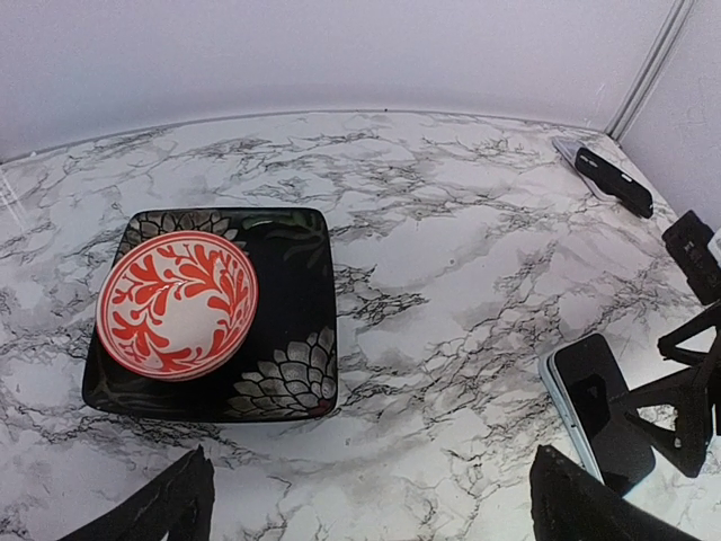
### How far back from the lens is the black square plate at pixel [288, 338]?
about 28.4 centimeters

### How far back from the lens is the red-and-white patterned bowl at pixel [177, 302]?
about 27.0 centimeters

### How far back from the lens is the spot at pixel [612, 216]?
about 47.2 centimeters

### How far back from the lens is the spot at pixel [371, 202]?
about 40.2 centimeters

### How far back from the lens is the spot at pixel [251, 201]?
about 37.8 centimeters

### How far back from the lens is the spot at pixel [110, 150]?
about 40.2 centimeters

